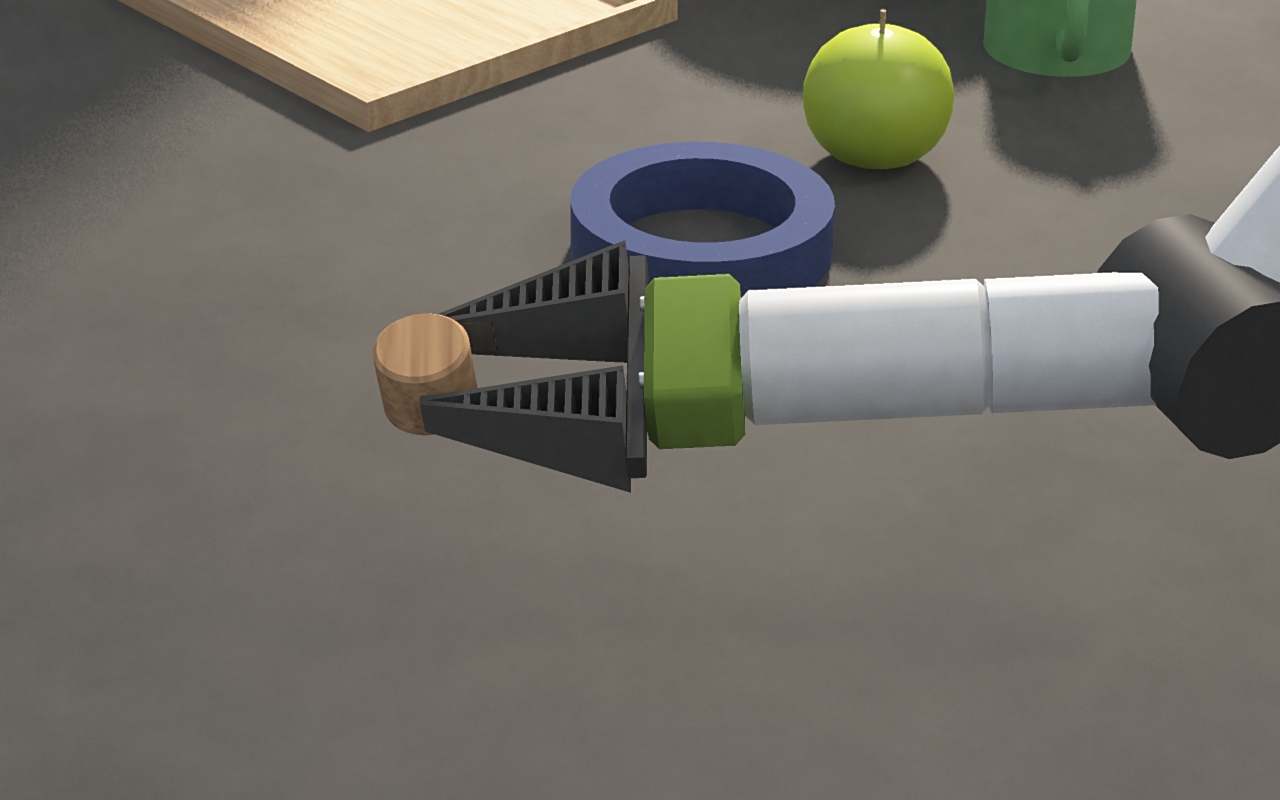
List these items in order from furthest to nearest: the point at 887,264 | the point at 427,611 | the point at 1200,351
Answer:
the point at 887,264 → the point at 427,611 → the point at 1200,351

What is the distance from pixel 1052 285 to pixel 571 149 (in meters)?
0.40

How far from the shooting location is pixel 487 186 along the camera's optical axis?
1.23m

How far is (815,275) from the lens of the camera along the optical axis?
1.16m

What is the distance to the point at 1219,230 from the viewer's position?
907 millimetres

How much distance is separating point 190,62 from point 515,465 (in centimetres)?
38.7

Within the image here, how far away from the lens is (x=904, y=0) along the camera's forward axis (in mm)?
1412

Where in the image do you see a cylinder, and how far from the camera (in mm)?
(420,365), 912 mm

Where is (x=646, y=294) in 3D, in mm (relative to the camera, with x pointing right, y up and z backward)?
(2, 34, -930)

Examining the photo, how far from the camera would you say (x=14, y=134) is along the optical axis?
50.09 inches

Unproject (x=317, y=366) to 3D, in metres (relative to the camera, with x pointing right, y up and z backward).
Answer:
(-0.123, 0.013, -1.100)

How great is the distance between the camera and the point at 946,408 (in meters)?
0.91

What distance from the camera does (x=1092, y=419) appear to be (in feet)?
3.52

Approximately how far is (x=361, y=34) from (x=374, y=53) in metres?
0.02

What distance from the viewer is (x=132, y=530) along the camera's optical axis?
1002 millimetres

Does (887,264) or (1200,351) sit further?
(887,264)

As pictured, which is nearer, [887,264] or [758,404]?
[758,404]

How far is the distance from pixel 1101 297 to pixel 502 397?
0.624ft
